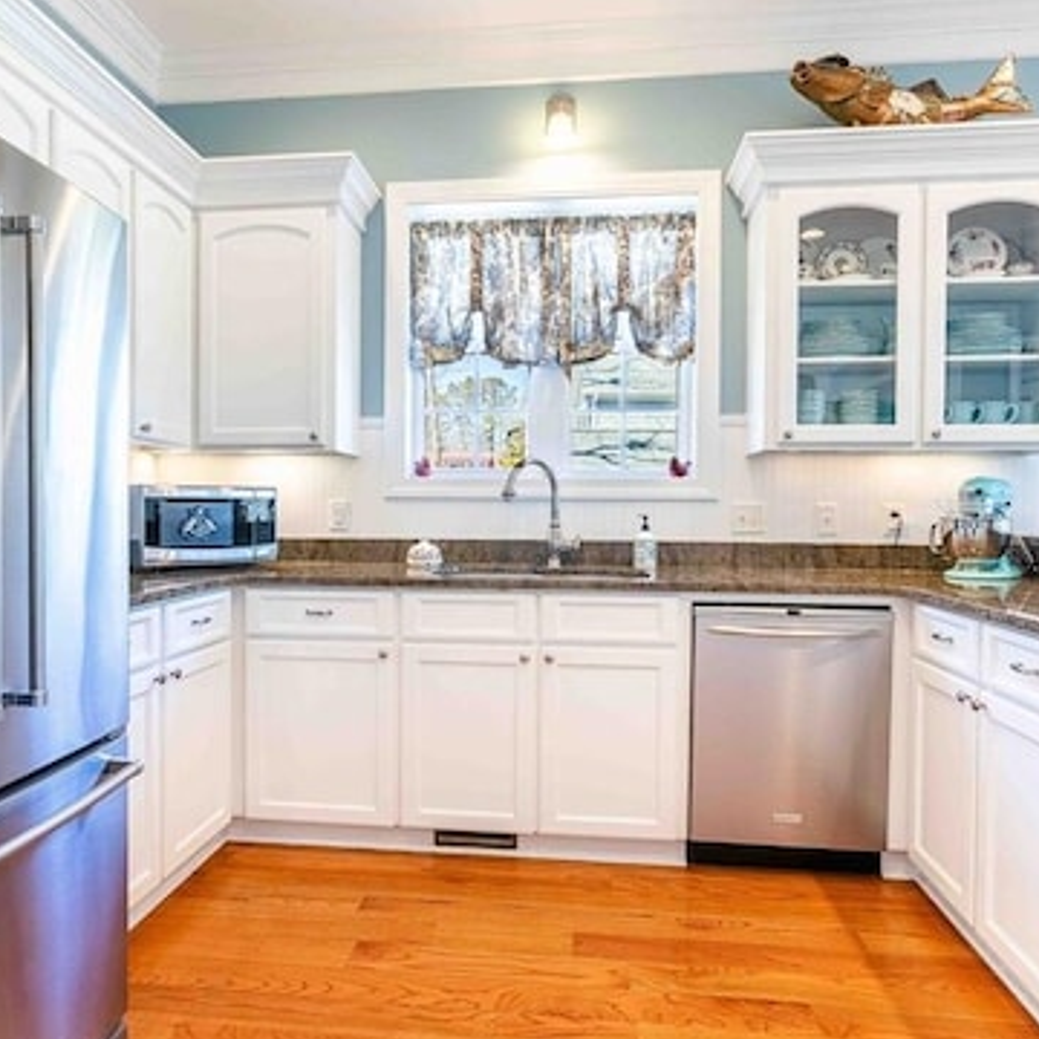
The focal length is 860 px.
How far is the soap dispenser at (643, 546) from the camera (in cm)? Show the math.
Edge pixels: (645, 513), (645, 579)
Real size: about 23.1 cm
Size in the image = 579 - 513 = 66 px
Depth = focal length * real size / size in the image = 860 * 23.1 / 66 = 301.0 cm
